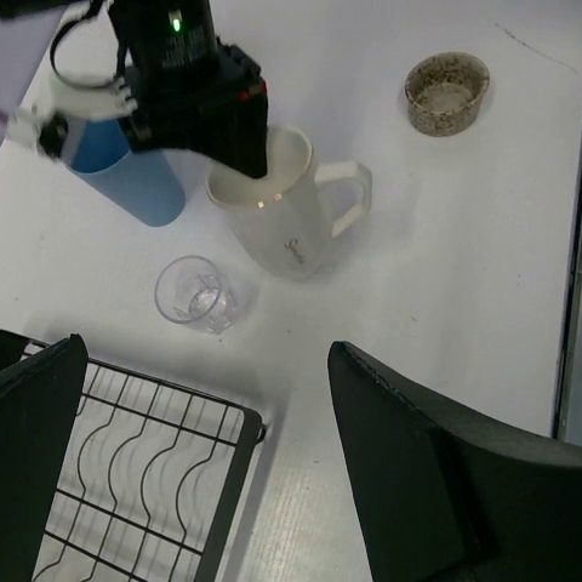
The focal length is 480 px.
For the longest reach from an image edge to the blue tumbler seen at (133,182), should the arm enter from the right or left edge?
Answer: right
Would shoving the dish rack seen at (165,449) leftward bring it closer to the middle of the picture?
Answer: no
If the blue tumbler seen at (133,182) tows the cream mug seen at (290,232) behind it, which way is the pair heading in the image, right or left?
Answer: left
